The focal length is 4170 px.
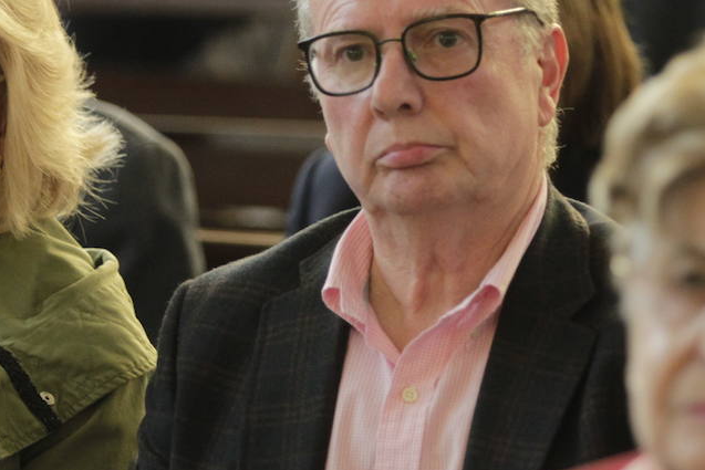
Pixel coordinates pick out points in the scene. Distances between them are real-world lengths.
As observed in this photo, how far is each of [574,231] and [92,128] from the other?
105 centimetres

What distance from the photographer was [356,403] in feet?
14.5

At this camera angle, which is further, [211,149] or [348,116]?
[211,149]

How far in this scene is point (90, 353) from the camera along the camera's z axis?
15.6 feet

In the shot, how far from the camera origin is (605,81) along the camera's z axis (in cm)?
594

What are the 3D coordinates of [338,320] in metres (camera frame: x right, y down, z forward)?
(-0.02, 0.09, 4.50)

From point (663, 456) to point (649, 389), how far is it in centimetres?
5

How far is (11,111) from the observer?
4.96 metres

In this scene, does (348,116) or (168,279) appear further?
(168,279)

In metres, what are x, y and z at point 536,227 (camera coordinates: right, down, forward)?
(0.20, -0.01, 4.54)

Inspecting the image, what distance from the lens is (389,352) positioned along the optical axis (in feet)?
14.6

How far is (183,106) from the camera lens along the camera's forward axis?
33.7 feet

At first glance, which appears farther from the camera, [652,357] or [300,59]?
[300,59]

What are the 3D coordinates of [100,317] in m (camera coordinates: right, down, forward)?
(-0.29, 0.10, 4.83)

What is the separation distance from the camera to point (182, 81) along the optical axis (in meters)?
10.4

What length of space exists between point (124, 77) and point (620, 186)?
24.3 ft

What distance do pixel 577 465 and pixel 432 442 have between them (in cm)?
20

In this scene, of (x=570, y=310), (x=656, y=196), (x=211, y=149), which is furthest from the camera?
(x=211, y=149)

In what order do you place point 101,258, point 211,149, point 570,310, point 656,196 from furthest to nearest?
point 211,149, point 101,258, point 570,310, point 656,196

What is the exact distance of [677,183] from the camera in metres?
2.86

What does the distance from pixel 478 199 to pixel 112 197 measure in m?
1.46

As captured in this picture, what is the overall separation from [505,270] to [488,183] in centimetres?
13

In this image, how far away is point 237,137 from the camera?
9826mm
